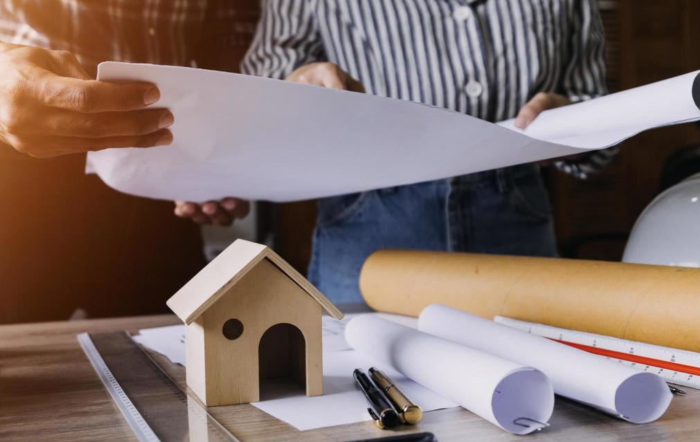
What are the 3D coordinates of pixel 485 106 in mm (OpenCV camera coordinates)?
(203, -172, 1170)

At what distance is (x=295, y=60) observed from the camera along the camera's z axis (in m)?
1.15

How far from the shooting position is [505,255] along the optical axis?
96 centimetres

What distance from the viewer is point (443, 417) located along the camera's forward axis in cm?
56

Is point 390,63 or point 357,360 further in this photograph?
point 390,63

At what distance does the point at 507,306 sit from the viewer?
0.84 metres

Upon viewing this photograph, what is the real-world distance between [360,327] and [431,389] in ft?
0.50

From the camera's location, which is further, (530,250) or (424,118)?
(530,250)

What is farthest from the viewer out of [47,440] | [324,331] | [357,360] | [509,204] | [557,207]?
[557,207]

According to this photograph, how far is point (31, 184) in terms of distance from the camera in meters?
1.20

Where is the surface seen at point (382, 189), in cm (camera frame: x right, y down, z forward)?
(5, -5, 117)

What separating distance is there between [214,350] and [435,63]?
0.71 meters

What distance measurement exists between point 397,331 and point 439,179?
427 millimetres

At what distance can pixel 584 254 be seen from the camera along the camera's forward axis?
3262 mm

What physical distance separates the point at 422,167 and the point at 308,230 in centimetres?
230

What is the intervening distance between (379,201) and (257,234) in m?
1.94

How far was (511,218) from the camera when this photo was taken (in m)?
1.18

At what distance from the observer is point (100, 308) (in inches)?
51.3

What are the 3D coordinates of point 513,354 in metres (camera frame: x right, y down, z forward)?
(0.13, 0.11, 0.64)

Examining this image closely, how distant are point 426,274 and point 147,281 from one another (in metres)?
0.59

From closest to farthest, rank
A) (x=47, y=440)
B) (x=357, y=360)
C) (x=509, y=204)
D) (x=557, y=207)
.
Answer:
(x=47, y=440) < (x=357, y=360) < (x=509, y=204) < (x=557, y=207)

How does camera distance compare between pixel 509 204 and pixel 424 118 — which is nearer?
pixel 424 118

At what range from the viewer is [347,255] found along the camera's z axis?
3.95 feet
